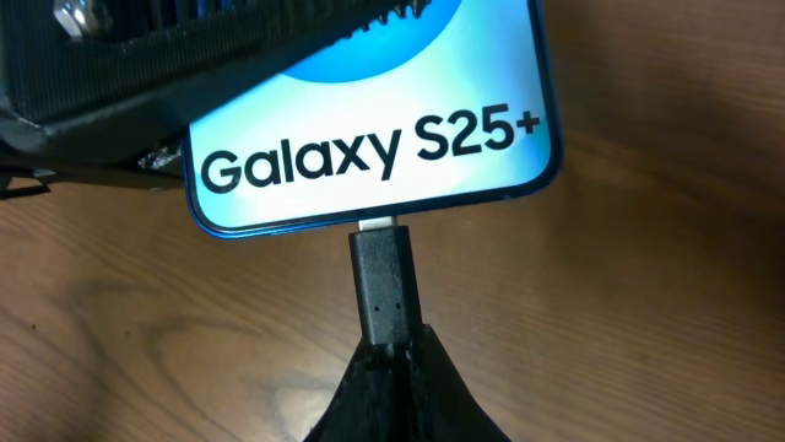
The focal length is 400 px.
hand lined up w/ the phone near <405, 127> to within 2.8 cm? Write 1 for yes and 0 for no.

0

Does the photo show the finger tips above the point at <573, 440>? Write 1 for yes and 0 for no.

1

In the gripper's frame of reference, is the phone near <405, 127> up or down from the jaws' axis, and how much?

5.5 cm up

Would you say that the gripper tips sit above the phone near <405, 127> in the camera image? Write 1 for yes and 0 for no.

0

